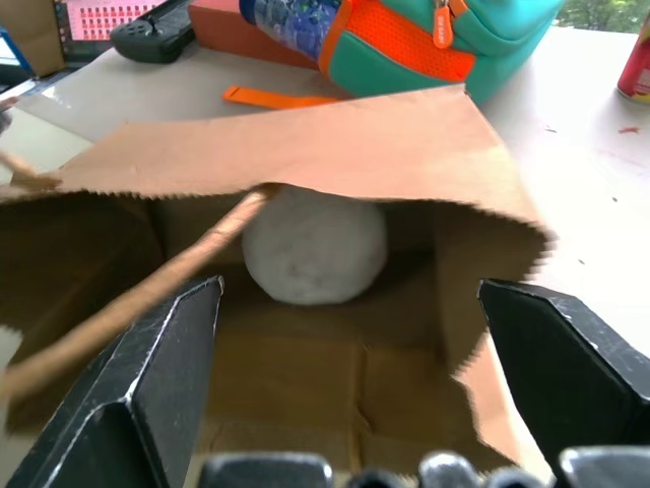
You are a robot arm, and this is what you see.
point (189,449) camera distance (m) ... 0.072
the fuzzy grey ball at (315,250) observed depth (m) ... 0.194
the fuzzy grey ball at (315,250) to point (330,23) straight line (m) ... 0.217
